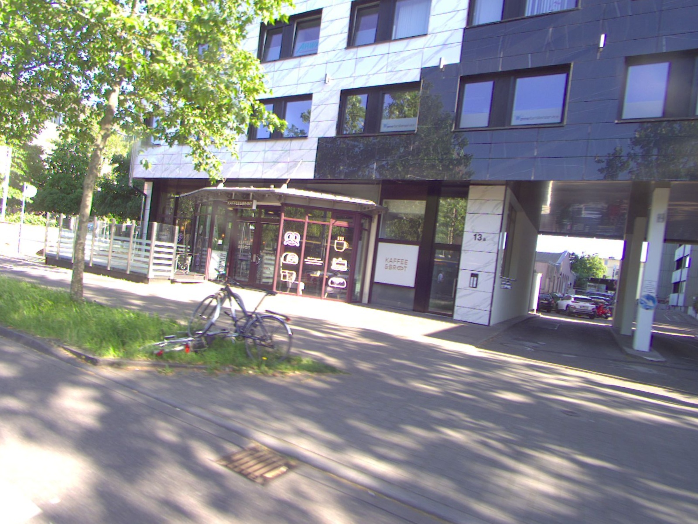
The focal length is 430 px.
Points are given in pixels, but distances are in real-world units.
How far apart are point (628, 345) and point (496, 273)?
4.10 metres

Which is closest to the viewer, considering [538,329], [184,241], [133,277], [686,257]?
[133,277]

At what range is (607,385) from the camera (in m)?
7.51

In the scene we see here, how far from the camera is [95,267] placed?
621 inches

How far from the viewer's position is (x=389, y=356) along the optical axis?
24.7 feet

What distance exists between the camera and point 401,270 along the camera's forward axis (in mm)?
15234

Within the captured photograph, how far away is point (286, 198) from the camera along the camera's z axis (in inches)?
589

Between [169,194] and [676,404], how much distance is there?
21.7 meters

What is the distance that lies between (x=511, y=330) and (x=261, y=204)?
9.73 meters

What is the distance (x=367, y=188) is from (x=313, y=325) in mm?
7395

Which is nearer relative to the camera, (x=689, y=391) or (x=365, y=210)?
(x=689, y=391)

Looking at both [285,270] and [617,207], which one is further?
[617,207]

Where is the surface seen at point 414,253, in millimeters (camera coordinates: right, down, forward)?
(2243, -261, 15080)

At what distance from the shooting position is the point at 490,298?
1353 cm

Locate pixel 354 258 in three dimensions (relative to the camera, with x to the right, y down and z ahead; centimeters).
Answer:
(16, -10, 1485)

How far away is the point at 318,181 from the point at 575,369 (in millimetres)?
11107

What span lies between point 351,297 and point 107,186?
26.5m

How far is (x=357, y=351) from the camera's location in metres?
7.60

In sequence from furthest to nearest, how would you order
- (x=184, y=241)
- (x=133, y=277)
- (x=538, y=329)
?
1. (x=184, y=241)
2. (x=538, y=329)
3. (x=133, y=277)

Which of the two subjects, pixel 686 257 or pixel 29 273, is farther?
pixel 686 257

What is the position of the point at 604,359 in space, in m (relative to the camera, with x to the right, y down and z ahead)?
(6.00, 2.21, 10.45)

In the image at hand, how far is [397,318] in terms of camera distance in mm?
12891

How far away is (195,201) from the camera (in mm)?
18644
